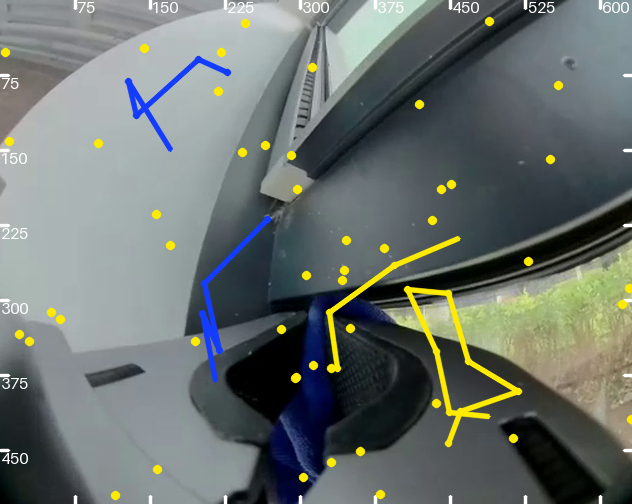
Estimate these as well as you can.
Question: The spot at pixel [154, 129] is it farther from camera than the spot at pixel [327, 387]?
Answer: yes

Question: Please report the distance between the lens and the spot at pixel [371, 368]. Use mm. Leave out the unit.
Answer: 74

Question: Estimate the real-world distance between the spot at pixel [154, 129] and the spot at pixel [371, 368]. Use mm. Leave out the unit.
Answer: 298

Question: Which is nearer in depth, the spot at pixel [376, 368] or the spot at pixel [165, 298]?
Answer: spot at pixel [376, 368]

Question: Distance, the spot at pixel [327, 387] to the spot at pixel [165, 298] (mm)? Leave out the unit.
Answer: 143

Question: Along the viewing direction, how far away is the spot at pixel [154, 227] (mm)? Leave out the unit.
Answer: 144

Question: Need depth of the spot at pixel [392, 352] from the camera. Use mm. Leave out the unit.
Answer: 67

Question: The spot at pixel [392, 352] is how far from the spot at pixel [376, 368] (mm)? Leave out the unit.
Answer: 11

